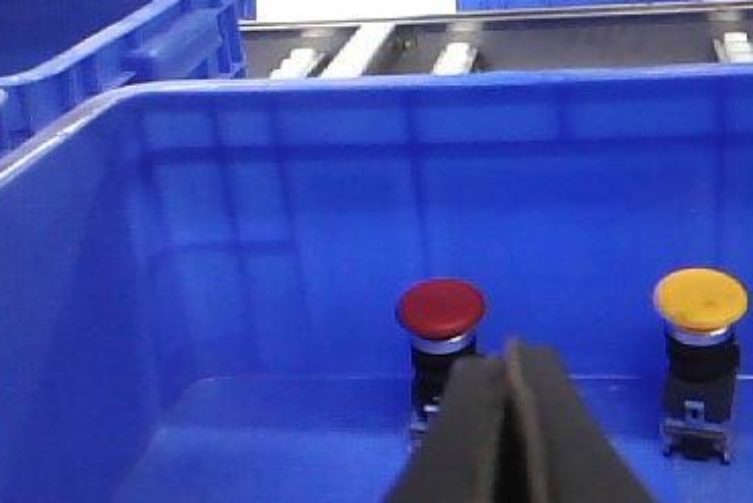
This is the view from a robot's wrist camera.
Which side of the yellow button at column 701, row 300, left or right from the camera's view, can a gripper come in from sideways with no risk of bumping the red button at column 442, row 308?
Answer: right
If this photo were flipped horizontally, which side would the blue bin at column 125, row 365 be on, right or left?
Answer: right
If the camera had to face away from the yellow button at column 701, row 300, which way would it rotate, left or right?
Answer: left
